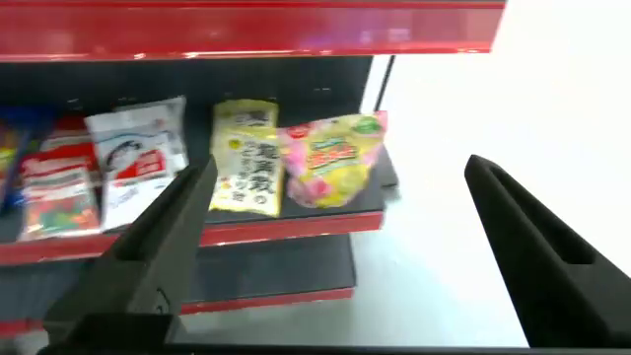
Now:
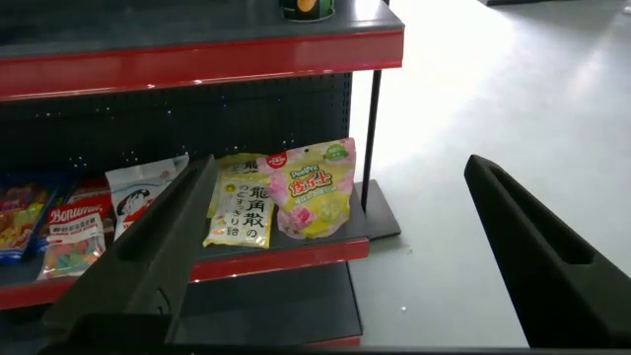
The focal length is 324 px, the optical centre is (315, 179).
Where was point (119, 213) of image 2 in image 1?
[108, 169]
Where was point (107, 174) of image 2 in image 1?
[89, 119]
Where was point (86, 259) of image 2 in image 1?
[73, 219]
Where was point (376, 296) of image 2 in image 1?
[368, 246]
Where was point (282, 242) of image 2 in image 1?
[292, 210]
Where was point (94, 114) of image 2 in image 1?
hidden
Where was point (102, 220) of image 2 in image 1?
[88, 174]
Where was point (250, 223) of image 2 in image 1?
[258, 188]
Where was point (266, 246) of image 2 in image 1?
[275, 214]
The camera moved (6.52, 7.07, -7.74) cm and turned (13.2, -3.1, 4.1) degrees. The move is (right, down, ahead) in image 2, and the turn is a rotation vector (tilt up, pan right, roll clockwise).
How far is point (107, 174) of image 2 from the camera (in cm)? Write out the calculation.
Same point in image 1: (89, 119)
Lens distortion: small
Corrected for the turn = (89, 119) rotated by (-13.2, 3.1, -4.1) degrees = (115, 210)
Disparity in y = 210 - 174 = 36 px
Pixels from centre = 210 - 179 = 31 px
Depth = (focal length * move down - pixels from centre * move ahead) / disparity = (324 * 7.07 - 31 * (-7.74)) / 36 = (2290.68 - (-239.94)) / 36 = 2530.62 / 36 = 70.3 cm
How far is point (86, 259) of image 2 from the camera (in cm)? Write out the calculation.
Same point in image 1: (73, 219)
Lens distortion: small
Corrected for the turn = (73, 219) rotated by (-13.2, 3.1, -4.1) degrees = (92, 313)
Disparity in y = 313 - 259 = 54 px
Pixels from centre = 313 - 179 = 134 px
Depth = (focal length * move down - pixels from centre * move ahead) / disparity = (324 * 7.07 - 134 * (-7.74)) / 54 = (2290.68 - (-1037.16)) / 54 = 3327.84 / 54 = 61.6 cm
